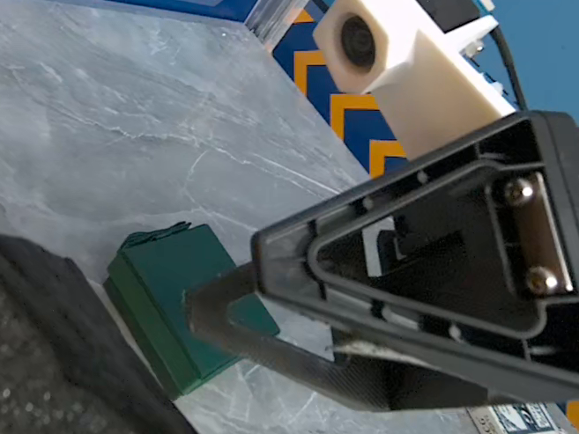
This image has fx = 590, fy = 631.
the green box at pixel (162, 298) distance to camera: 34.0 cm.
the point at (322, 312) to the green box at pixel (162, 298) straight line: 21.2 cm.
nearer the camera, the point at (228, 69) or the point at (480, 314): The point at (480, 314).
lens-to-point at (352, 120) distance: 82.2 cm.
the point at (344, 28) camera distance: 23.1 cm.
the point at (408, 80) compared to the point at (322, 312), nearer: The point at (322, 312).
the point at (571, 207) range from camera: 16.1 cm.
